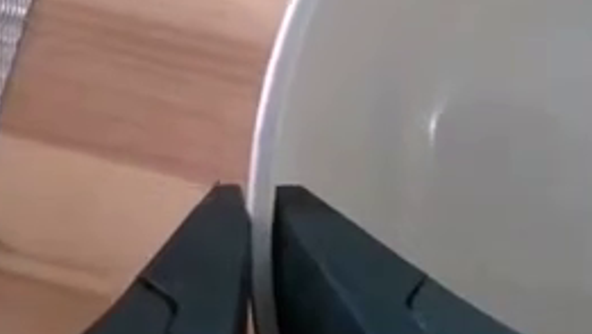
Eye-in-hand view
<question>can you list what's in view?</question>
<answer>there's a pale rounded container, dark gripper fingers, a wooden surface, and a bit of something silvery in the top left corner.</answer>
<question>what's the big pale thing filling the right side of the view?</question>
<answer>a white bowl</answer>
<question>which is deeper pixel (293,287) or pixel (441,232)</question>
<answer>Pixel (441,232) sits farther back.</answer>
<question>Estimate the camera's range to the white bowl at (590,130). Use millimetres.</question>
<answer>The camera is 146 mm from the white bowl at (590,130).</answer>
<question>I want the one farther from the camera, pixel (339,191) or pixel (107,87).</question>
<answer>Pixel (107,87).</answer>
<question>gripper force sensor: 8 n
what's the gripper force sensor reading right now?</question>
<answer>the gripper force sensor reads 8 n.</answer>
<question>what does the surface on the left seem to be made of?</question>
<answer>wood</answer>
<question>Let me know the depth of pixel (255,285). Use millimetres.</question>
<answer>Roughly 100 mm from the viewpoint.</answer>
